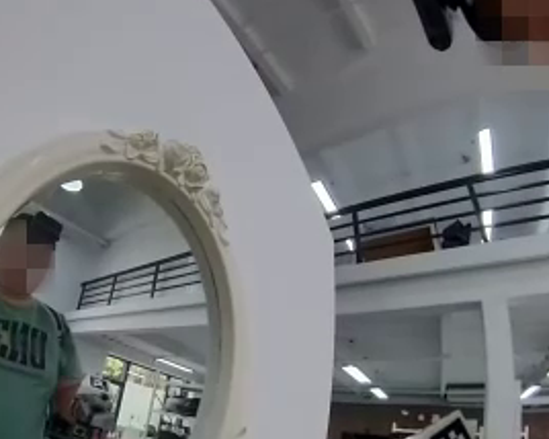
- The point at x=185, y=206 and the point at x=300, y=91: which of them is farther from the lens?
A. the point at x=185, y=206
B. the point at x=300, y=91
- B. the point at x=300, y=91
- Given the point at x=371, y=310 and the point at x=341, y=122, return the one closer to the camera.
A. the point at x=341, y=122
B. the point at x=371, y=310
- B. the point at x=371, y=310
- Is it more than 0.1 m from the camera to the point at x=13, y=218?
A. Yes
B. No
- A. Yes
